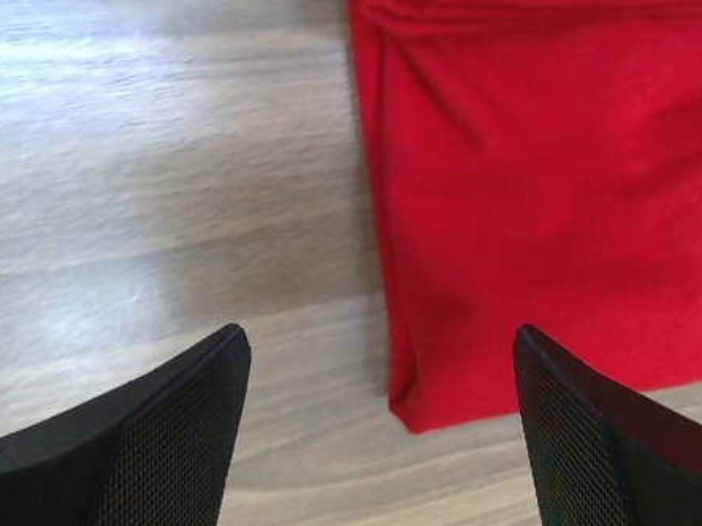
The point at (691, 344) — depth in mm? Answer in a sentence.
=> From the look of it, the point at (691, 344) is 190 millimetres from the camera.
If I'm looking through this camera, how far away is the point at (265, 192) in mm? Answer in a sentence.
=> The camera sees the point at (265, 192) at a depth of 178 millimetres.
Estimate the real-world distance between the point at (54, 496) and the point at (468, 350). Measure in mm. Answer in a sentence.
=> The straight-line distance between the point at (54, 496) and the point at (468, 350) is 121 millimetres.
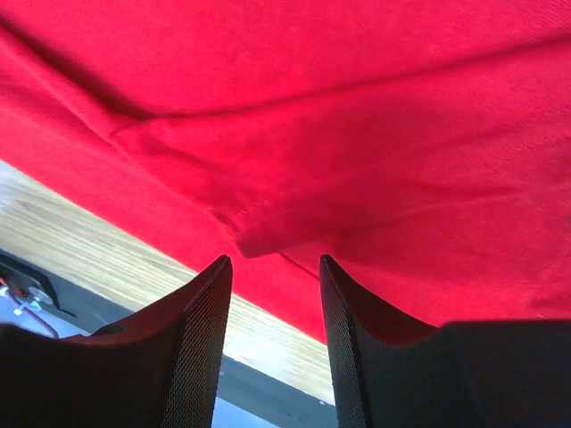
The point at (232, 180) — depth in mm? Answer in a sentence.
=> From the look of it, the point at (232, 180) is 160 millimetres from the camera.
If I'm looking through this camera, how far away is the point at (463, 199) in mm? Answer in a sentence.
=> The camera sees the point at (463, 199) at a depth of 123 millimetres.
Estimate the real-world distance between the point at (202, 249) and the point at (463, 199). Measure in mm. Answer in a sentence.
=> The straight-line distance between the point at (202, 249) and the point at (463, 199) is 141 millimetres.
